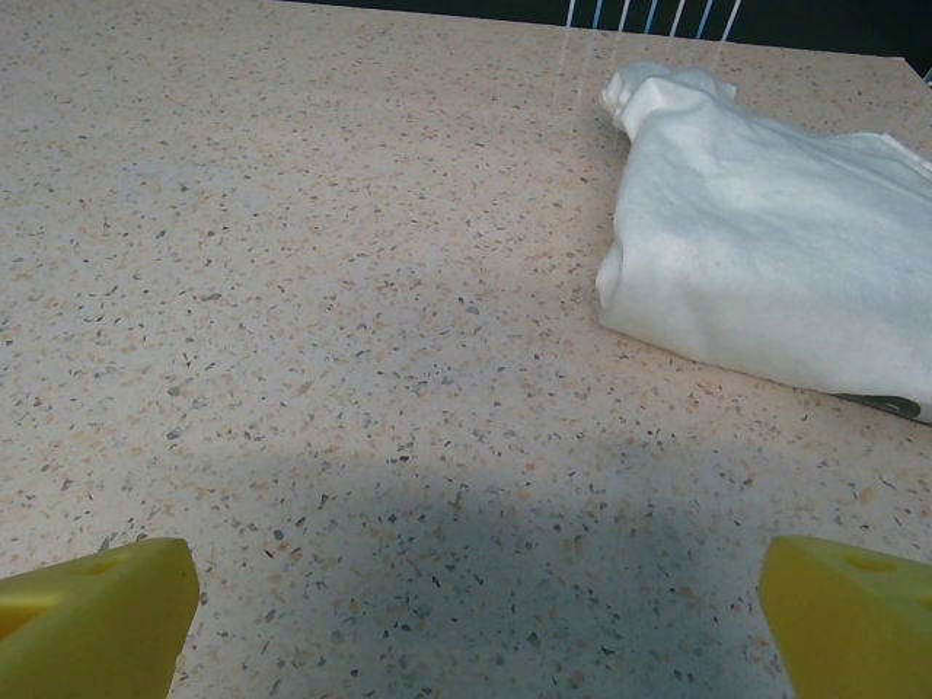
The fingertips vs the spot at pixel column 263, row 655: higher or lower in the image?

Higher.

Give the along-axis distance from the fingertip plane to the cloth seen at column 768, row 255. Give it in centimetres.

11.4 centimetres.

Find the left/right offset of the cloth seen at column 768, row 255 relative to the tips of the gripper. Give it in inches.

3.8 inches to the right.

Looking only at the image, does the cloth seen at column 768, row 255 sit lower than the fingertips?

No.

